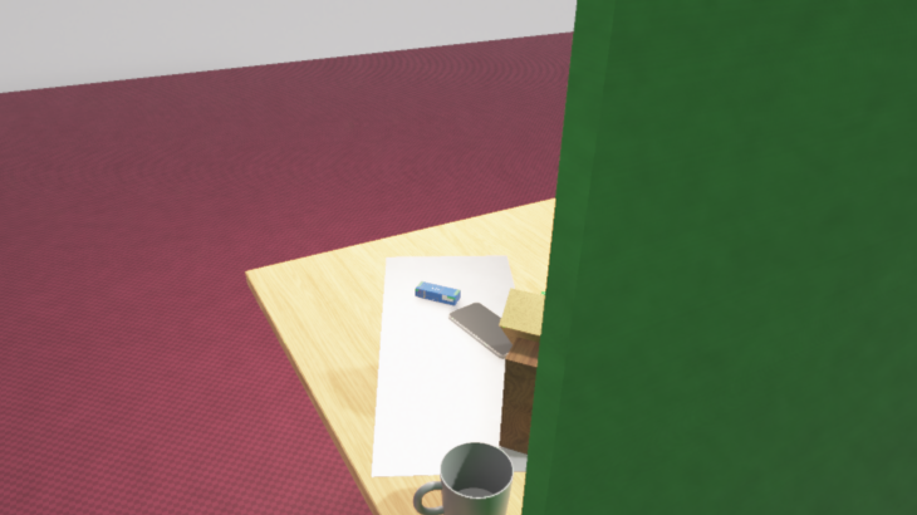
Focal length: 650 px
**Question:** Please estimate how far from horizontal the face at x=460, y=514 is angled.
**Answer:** about 86 deg

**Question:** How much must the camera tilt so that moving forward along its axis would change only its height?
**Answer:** about 60 deg

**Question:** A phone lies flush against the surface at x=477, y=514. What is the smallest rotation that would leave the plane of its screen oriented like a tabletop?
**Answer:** about 86 deg

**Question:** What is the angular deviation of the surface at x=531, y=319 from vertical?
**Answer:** about 48 deg

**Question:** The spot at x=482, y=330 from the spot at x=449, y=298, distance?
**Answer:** about 0.10 m

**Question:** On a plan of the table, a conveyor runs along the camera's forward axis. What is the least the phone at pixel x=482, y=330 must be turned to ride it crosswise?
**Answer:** about 52 deg

